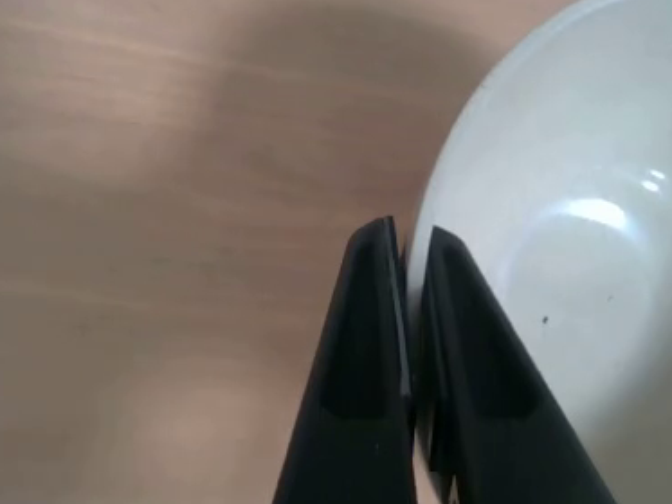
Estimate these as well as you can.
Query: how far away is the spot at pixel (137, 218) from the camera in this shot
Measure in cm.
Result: 15.3 cm
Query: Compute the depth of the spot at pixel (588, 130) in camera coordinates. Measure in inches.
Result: 5.7 in
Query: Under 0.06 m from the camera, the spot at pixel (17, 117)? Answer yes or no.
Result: no
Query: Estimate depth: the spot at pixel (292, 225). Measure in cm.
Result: 16.4 cm
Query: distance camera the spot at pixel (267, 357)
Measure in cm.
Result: 15.0 cm
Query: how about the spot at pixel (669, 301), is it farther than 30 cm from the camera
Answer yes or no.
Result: no
